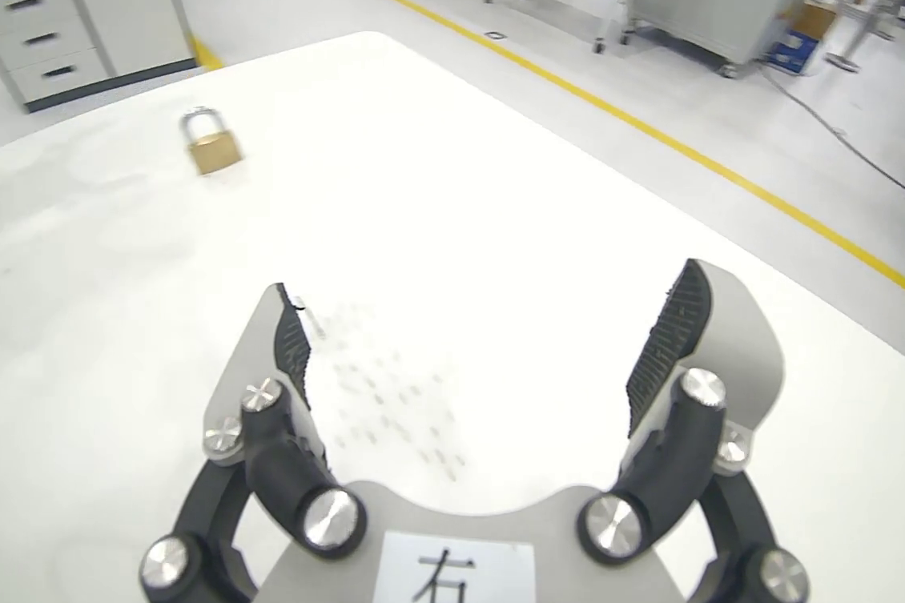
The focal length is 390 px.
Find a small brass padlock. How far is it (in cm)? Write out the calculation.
Pixel: (215, 150)
Endpoints: (188, 149), (227, 129)
Span in the image = sqrt((227 - 188)**2 + (149 - 129)**2) = 44 px
Physical span ~ 4.2 cm
Distance from the camera = focal length * physical span / span in the image = 390 * 4.2 / 44 = 37.2 cm
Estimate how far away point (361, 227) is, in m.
0.352
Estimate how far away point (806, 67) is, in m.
2.788
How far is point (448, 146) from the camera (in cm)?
44.0
